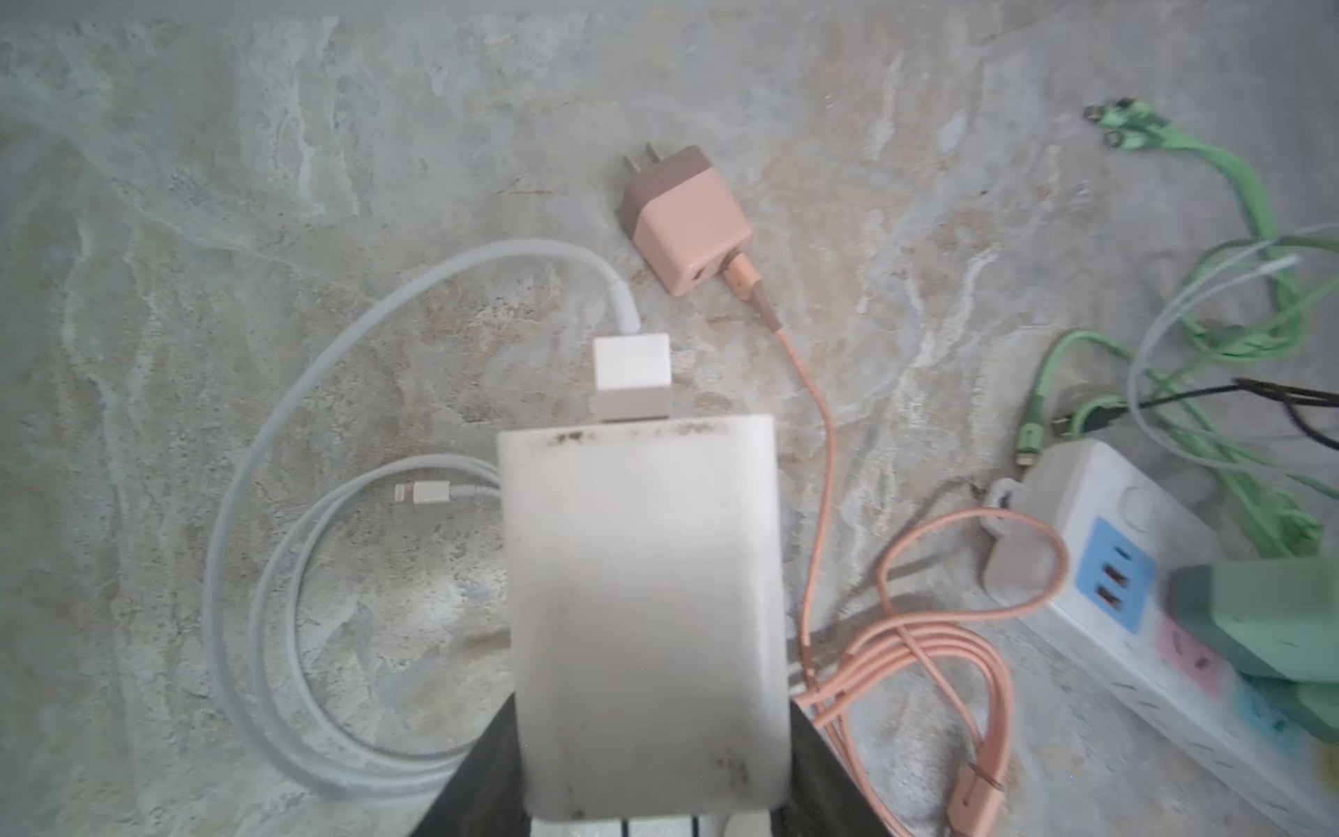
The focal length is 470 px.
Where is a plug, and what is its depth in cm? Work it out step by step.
Location: (634, 366)
Edge pixels: (595, 377), (671, 377)
Apparent span = 671 - 595 = 76 px
True span ≈ 1.3 cm
Depth = focal length * true span / apparent span = 470 * 1.3 / 76 = 8.0 cm
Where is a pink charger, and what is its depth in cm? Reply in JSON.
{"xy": [684, 225], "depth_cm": 19.9}
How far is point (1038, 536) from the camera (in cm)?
20.3
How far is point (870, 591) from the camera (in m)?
0.21
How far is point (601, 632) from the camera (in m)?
0.07
